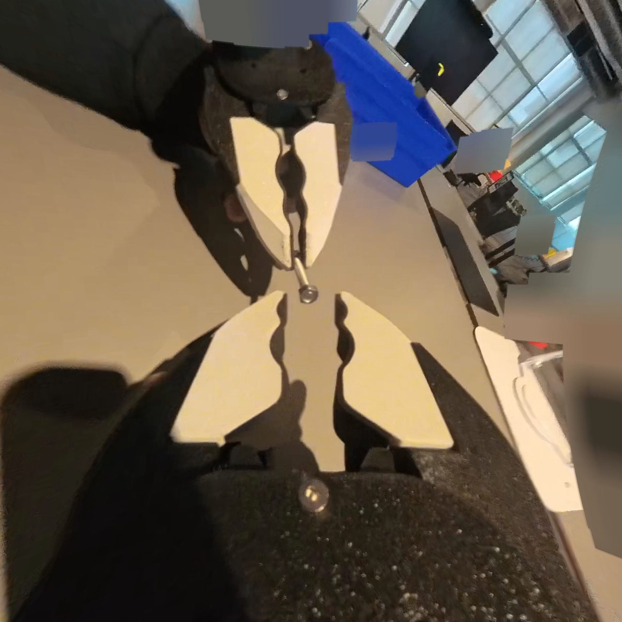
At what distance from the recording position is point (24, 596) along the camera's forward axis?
95 mm

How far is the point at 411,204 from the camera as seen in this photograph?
0.502 meters

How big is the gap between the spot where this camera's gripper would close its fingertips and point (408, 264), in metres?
0.279

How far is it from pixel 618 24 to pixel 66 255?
273.70 inches

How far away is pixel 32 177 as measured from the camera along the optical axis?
165 millimetres

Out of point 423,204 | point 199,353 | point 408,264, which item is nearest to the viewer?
point 199,353

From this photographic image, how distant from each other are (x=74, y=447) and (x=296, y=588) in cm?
13.5

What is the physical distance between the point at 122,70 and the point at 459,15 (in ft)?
18.616

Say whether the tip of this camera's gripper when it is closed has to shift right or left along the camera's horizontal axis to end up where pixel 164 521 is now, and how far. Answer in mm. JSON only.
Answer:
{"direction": "left", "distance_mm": 25}

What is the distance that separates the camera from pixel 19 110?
0.181 meters

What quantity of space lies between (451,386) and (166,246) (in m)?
0.199

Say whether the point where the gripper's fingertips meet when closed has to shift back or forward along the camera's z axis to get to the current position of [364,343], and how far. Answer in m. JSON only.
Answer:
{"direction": "back", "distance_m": 0.053}

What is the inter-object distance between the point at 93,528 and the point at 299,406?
0.145 meters

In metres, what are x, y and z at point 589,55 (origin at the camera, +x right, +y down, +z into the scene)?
(4.814, -4.411, 4.506)

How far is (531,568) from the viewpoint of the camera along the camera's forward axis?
0.133 ft

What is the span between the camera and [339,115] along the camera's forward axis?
0.168 meters

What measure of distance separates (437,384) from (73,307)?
18.3cm

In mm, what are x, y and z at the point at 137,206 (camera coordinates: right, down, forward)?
(-129, -78, 194)

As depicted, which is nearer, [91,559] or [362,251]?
[91,559]

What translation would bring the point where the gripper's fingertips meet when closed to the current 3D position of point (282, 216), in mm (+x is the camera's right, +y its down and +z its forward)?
(-16, -44, 9)

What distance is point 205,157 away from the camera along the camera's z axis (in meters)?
0.260

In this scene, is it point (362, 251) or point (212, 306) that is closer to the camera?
point (212, 306)

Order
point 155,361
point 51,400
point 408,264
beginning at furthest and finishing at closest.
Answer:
point 408,264, point 155,361, point 51,400

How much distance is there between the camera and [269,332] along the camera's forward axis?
0.096 metres

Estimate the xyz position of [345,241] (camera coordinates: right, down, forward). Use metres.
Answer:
(0.042, -0.085, 0.320)

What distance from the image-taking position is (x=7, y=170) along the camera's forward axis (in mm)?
160
